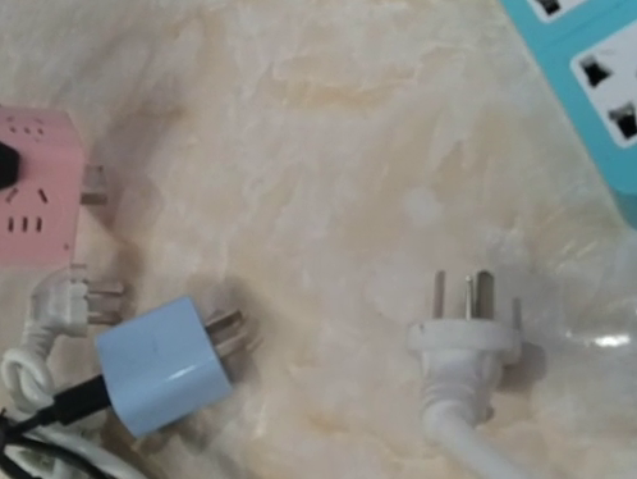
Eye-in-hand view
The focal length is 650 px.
Prompt: To tow the plug at x=161, y=368 toward the nearer side edge of the picture, do you pull it right?
Response: no

Prompt: Within the frame, could more equal-width items be lined up side by side to the left of the plug at x=161, y=368 than to its right?
Response: no

